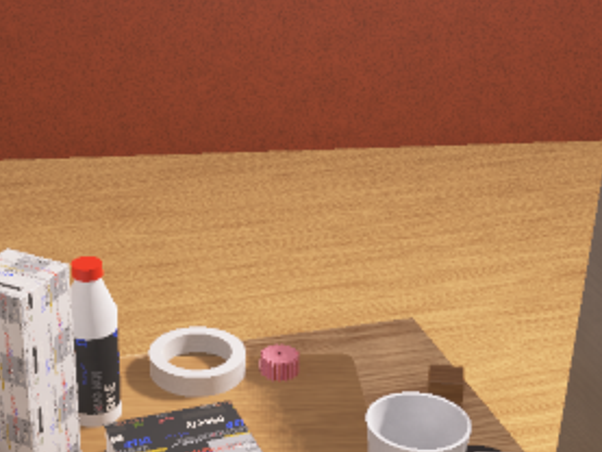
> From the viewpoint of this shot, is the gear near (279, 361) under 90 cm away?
No
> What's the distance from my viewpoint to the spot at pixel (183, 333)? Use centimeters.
127.1
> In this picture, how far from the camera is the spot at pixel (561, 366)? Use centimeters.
258.7
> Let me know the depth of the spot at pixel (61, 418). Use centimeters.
105.4
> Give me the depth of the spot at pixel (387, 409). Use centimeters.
102.3
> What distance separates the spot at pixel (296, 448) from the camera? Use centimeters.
112.8
